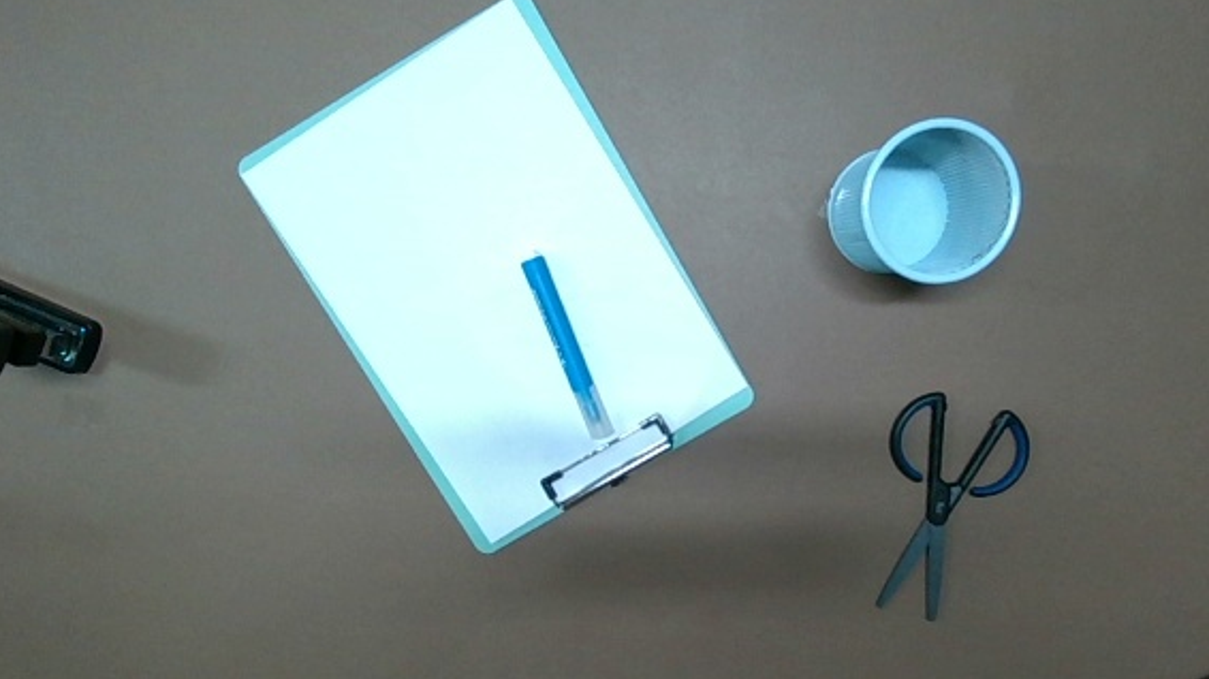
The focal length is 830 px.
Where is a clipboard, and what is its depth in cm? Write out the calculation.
Position in the image: (492, 261)
Edge pixels: (378, 76), (619, 477)
Span in pixels = sqrt((619 - 378)^2 + (477 - 76)^2) = 468 px
Physical span: about 30.7 cm
Depth = focal length * physical span / span in pixels = 830 * 30.7 / 468 = 54.4 cm
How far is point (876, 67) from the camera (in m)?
0.54
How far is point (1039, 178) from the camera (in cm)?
55.3
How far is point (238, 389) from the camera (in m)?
0.56
